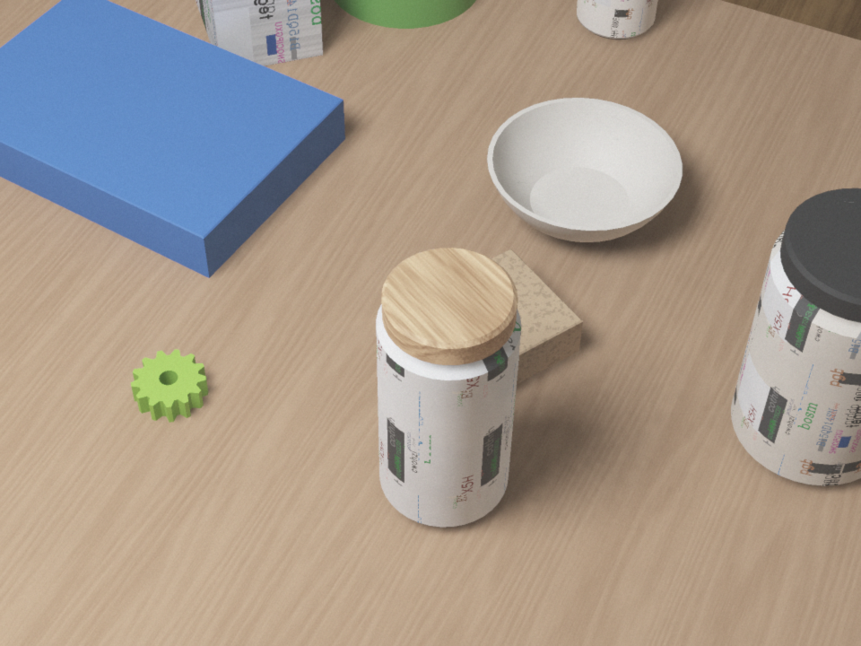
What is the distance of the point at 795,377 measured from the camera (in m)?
0.707

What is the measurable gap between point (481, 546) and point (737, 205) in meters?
0.289

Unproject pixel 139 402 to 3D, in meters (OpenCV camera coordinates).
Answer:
(-0.152, 0.041, 0.781)

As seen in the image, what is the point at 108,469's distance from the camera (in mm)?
764

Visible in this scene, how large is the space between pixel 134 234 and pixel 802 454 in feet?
1.287

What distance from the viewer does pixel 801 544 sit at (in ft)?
2.428

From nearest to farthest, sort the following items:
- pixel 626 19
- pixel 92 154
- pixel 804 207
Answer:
pixel 804 207, pixel 92 154, pixel 626 19

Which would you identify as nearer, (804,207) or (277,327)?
(804,207)

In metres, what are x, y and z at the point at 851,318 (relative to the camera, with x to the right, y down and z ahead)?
(0.188, -0.002, 0.669)

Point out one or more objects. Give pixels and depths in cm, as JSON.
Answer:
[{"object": "jar", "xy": [447, 385], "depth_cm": 65.3}, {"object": "bowl", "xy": [584, 168], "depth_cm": 91.1}]

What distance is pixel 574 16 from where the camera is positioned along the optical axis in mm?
1016

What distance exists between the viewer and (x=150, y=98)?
2.965 feet

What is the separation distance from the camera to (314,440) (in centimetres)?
77.8

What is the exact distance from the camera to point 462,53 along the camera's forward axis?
0.989 meters

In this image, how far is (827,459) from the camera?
0.740m

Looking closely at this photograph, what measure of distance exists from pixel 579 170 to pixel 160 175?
0.251 meters

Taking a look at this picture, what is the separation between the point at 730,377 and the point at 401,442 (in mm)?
210

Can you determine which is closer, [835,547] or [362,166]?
[835,547]
